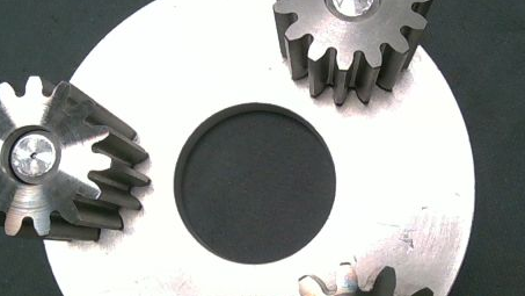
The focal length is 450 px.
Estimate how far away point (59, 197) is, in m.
0.115
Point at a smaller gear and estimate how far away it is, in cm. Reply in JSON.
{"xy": [50, 160], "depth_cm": 11.8}
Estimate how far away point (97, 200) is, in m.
0.123
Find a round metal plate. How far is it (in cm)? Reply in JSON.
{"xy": [194, 56], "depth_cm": 14.6}
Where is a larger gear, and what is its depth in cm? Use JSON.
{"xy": [351, 7], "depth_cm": 12.1}
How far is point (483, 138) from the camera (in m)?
0.150
